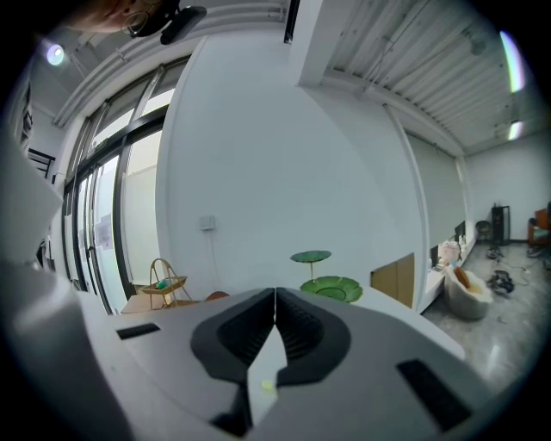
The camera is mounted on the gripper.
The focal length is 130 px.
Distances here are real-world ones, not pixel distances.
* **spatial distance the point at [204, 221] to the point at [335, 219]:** 814 millimetres
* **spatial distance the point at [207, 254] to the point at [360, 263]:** 1024 millimetres
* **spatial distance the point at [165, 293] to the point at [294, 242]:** 715 millimetres
